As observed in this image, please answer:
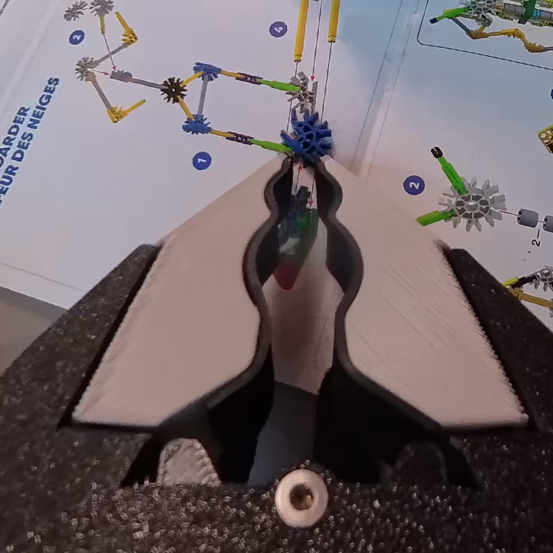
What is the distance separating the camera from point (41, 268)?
166 millimetres

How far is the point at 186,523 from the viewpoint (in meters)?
0.055

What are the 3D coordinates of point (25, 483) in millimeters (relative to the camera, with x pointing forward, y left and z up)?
(64, 31, -25)

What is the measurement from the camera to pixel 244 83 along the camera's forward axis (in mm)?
163

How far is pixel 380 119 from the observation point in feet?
0.499

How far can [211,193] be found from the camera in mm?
159

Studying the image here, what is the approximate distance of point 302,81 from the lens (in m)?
0.159

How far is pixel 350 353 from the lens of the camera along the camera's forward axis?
0.075 meters

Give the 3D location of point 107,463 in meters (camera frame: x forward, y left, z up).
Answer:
(0.065, 0.021, -0.023)

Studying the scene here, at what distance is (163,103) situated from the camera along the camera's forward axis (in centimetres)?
16.7

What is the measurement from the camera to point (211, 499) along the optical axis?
57 millimetres
